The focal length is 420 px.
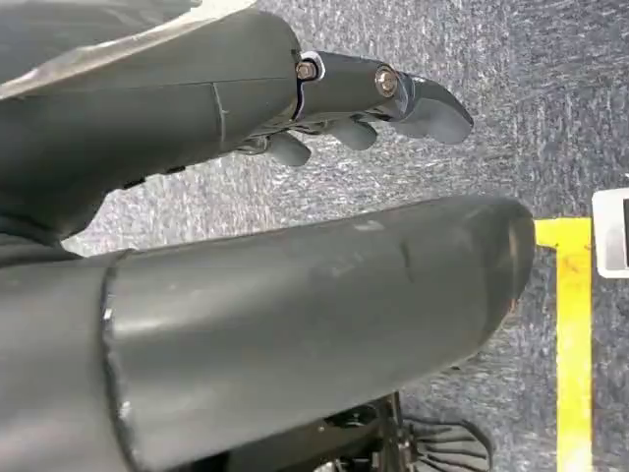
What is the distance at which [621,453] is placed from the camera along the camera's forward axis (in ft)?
1.744

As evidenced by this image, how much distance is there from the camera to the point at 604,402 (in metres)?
0.541

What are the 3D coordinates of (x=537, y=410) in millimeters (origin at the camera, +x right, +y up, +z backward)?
(332, -260, -595)

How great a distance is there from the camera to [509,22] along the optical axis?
23.65 inches

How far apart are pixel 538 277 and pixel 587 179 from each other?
0.153 m

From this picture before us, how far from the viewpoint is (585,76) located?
54.4cm

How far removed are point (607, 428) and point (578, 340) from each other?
124 millimetres

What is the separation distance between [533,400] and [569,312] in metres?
0.147

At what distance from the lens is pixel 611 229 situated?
52.7cm

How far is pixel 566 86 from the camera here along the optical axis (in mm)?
559

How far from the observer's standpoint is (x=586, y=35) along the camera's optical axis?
0.542 metres

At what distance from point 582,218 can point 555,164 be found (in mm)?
85

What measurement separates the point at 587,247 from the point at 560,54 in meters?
0.274

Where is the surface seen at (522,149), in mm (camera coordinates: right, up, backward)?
(307, 127, -596)

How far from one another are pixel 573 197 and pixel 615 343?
0.680 feet

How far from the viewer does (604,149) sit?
532 millimetres

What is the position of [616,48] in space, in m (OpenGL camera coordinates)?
(0.401, 0.249, -0.521)

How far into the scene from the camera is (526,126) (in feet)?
1.942
